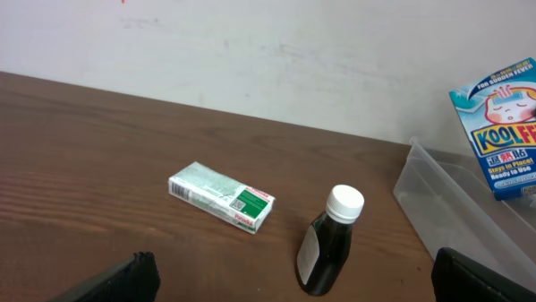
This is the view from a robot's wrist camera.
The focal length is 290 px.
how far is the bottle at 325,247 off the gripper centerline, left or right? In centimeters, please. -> Estimate: 3.4 centimeters to the right.
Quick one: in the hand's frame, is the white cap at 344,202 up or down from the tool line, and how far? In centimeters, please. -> It's 6.6 centimeters down.
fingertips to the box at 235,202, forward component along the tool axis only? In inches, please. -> 8.3 inches forward.
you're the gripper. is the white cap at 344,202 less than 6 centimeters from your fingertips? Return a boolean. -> False
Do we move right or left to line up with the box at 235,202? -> The box at 235,202? left.
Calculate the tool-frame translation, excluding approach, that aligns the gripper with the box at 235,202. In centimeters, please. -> The gripper should go 6.0 centimeters to the left and 11.7 centimeters down.
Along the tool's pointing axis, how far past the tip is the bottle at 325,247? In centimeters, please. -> The bottle at 325,247: 13.0 centimeters.
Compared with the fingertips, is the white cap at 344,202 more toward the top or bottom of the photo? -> The white cap at 344,202 is nearer the top of the photo than the fingertips.
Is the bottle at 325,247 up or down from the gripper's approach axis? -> You'd move down.
